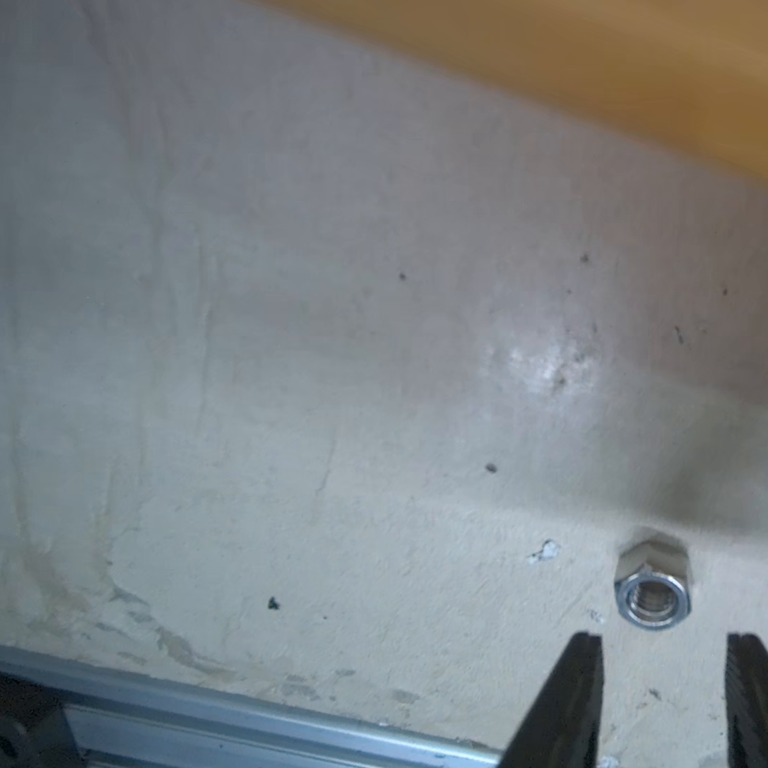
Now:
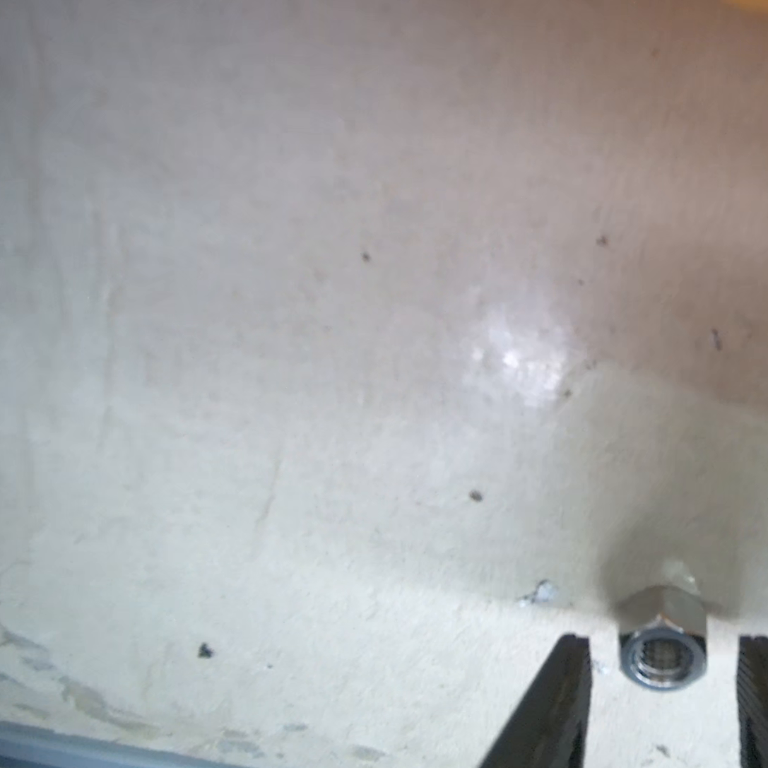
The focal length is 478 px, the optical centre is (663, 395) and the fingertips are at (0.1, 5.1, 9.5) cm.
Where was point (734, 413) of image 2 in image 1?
[697, 395]
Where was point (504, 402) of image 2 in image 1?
[512, 389]
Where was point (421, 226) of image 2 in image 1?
[444, 251]
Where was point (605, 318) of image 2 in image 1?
[589, 319]
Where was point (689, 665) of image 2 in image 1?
[675, 607]
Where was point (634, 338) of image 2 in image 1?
[613, 335]
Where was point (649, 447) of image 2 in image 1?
[630, 424]
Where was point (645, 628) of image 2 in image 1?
[635, 576]
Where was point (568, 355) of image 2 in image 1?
[561, 349]
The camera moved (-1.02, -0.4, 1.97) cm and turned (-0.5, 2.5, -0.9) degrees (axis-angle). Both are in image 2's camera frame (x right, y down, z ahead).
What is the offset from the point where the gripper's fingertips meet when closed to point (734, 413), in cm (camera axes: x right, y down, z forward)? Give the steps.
Same point in image 1: (697, 395)
Lens distortion: small
With the camera's turn undone = (697, 395) rotated by (0.5, -2.5, 0.9) degrees = (676, 391)
Parallax in x = 676 − 734 = -58 px
Pixels from centre = 676 − 663 = 13 px
Depth = (focal length × move right − pixels from centre × move ahead) / parallax = (478 × (-1.02) − 13 × 1.97) / (-58) = (-487.56 − 25.61) / (-58) = -513.17 / (-58) = 8.8 cm
Right of the camera = (x − centre x) × depth / focal length = (734 − 663) × 8.8 / 478 = 1.3 cm
Down from the camera = (y − centre y) × depth / focal length = (413 − 395) × 8.8 / 478 = 0.3 cm
From the fingertips = (right, down, depth) − fingertips = (1.3, 0.3, 8.8) − (0.1, 5.1, 9.5) = (1.2, -4.8, -0.7) cm
Would closing now pinch that exact spot? no
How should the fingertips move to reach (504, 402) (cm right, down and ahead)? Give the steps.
Same point in image 1: (512, 389)
Lens distortion: small
With the camera's turn undone = (512, 389) rotated by (0.5, -2.5, 0.9) degrees = (489, 382)
Parallax in y = 382 − 402 = -20 px
Pixels from centre = 382 − 395 = -13 px
Depth = (focal length × move down − pixels from centre × move ahead) / parallax = (478 × (-0.4) − (-13) × 1.97) / (-20) = (-191.2 − (-25.61)) / (-20) = -165.59 / (-20) = 8.3 cm
Right of the camera = (x − centre x) × depth / focal length = (504 − 663) × 8.3 / 478 = -2.8 cm
Down from the camera = (y − centre y) × depth / focal length = (402 − 395) × 8.3 / 478 = 0.1 cm
From the fingertips = (right, down, depth) − fingertips = (-2.8, 0.1, 8.3) − (0.1, 5.1, 9.5) = (-2.9, -5.0, -1.2) cm
Would closing now pinch that exact spot? no
